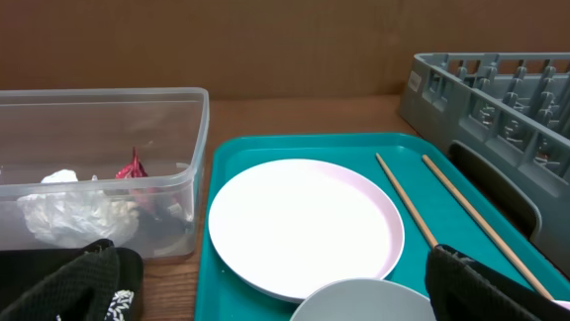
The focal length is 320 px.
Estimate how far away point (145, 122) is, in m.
0.39
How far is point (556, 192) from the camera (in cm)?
29.9
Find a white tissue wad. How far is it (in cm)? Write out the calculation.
Position in the image: (76, 217)
Edges: (25, 221), (137, 216)
Apparent span = √((137 − 25)² + (221 − 216)²) = 112 px
Real span ≈ 8.2 cm
Depth = focal length × real span ÷ apparent span = 320 × 8.2 ÷ 112 = 23.4 cm
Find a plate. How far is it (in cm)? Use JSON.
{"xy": [307, 232], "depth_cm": 31.6}
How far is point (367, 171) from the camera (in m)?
0.41
